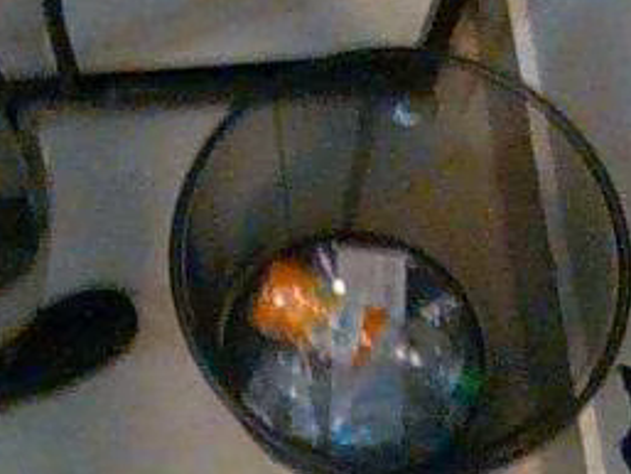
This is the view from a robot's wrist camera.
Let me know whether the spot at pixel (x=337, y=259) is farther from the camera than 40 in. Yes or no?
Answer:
No
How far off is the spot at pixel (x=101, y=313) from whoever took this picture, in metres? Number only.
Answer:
0.723
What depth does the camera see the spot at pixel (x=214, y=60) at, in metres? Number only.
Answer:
0.802
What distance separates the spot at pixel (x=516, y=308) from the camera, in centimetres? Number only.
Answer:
72.5
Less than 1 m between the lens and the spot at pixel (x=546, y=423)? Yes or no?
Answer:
Yes
